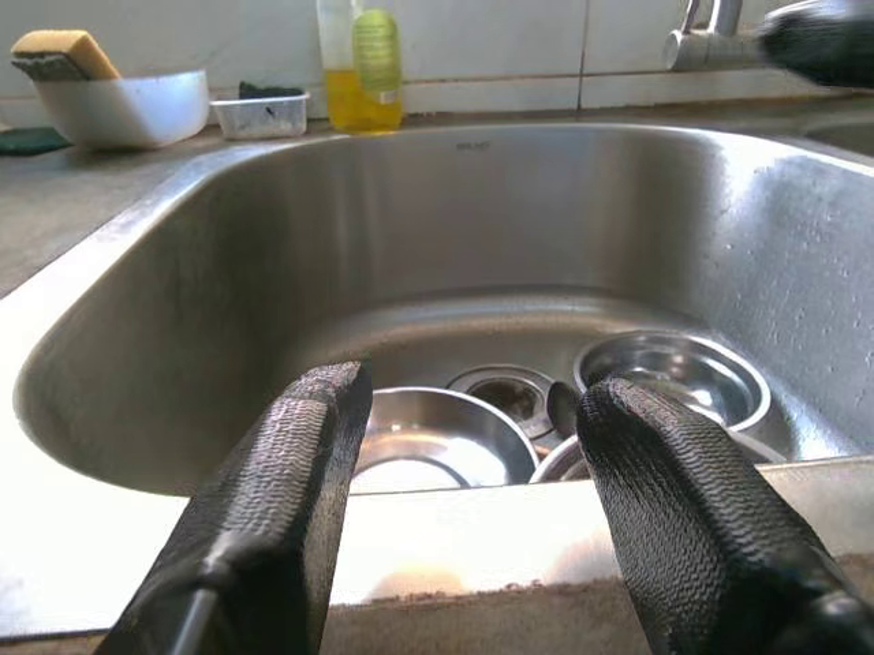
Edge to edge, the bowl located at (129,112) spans 5.5 centimeters.
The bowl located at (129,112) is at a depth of 43.4 centimeters.
